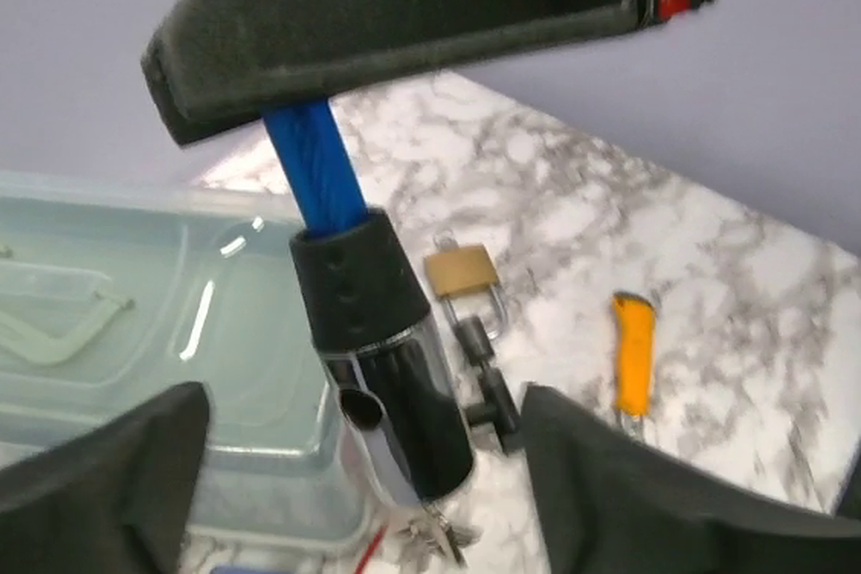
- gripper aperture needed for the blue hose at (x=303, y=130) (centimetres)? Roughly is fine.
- 1 cm
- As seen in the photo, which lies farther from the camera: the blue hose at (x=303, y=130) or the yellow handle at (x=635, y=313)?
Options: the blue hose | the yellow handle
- the yellow handle
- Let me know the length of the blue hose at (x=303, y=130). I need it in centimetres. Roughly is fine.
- 2 cm
